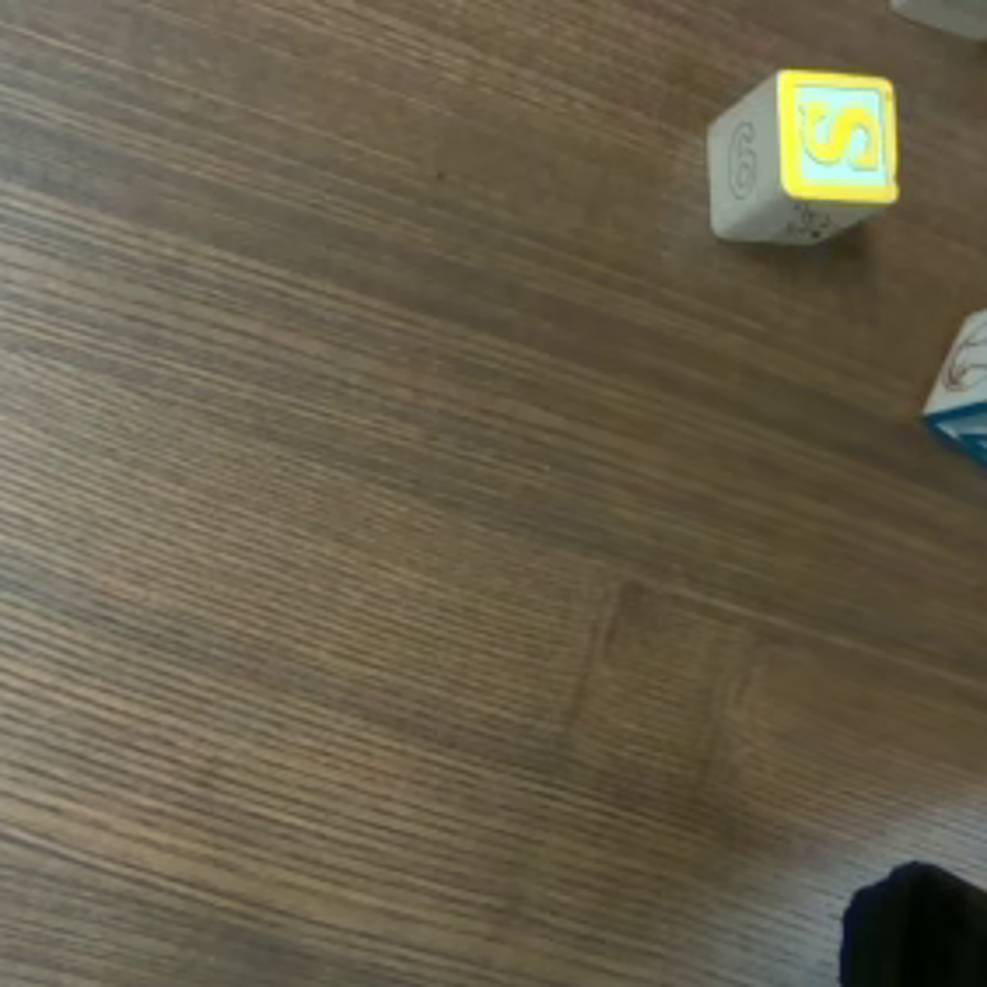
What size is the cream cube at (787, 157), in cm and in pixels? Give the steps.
Actual span ≈ 4.1 cm
Opposite edges: (708, 157), (894, 157)
Span in the image = 894 - 708 = 186 px
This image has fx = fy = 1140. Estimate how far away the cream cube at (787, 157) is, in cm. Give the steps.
Depth = focal length × actual span / span in the image = 1140 × 4.1 / 186 = 25.1 cm
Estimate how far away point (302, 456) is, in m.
0.26
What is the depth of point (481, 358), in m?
0.27
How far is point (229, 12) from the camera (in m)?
0.26
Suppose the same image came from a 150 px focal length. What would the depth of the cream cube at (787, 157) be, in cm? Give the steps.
Depth = focal length × actual span / span in the image = 150 × 4.1 / 186 = 3.3 cm
